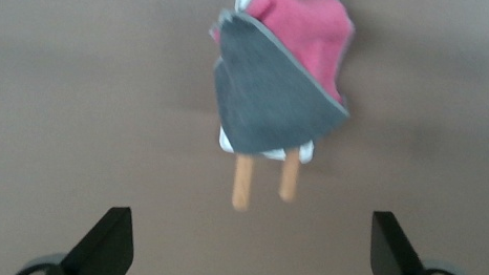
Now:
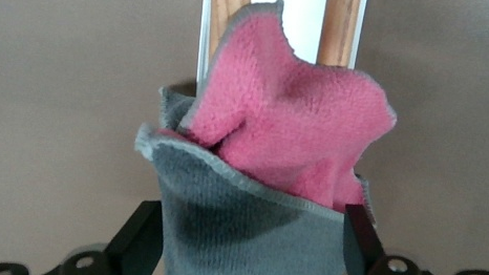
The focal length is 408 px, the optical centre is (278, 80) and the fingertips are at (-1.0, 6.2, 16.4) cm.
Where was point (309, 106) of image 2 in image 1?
[305, 3]
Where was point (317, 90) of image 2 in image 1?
out of view
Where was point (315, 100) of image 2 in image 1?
[308, 1]
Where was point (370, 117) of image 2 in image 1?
[337, 18]
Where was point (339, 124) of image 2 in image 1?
[320, 16]
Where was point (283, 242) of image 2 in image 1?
[290, 84]
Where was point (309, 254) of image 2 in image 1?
[303, 99]
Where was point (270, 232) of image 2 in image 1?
[284, 73]
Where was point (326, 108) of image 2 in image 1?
[314, 6]
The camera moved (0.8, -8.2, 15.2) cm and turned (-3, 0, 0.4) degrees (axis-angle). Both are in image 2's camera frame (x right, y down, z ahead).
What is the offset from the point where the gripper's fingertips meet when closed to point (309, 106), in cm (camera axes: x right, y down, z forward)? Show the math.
In image 1: (305, 3)
Lens distortion: small
Corrected for the turn = (305, 3) rotated by (3, 0, -0.4) degrees = (305, -20)
Shift in y = -20 - 106 = -126 px
Pixels from centre = -20 - 80 = -100 px
Depth = (focal length · move down - pixels from centre · move ahead) / shift = (408 · (-8.2) - (-100) · 15.2) / (-126) = (-3345.6 - (-1520)) / (-126) = -1825.6 / (-126) = 14.5 cm
Right of the camera = (x - centre x) · depth / focal length = (309 - 278) · 14.5 / 408 = 1.1 cm
Down from the camera = (y - centre y) · depth / focal length = (106 - 80) · 14.5 / 408 = 0.9 cm
Offset = (right, down, depth) - fingertips = (1.1, 0.9, 14.5) - (-1.0, 6.2, 16.4) = (2.1, -5.3, -1.9) cm
Would closing now pinch that exact spot? no
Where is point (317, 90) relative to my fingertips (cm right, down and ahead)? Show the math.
In image 1: out of view, so can't triangulate
Depth by eye ≈ 15.2 cm
Right of the camera = (x - centre x) · depth / focal length = (317 - 278) · 15.2 / 408 = 1.5 cm
Down from the camera = (y - centre y) · depth / focal length = (90 - 80) · 15.2 / 408 = 0.4 cm
Offset = (right, down, depth) - fingertips = (1.5, 0.4, 15.2) - (-1.0, 6.2, 16.4) = (2.5, -5.8, -1.2) cm
Would closing now pinch that exact spot? no
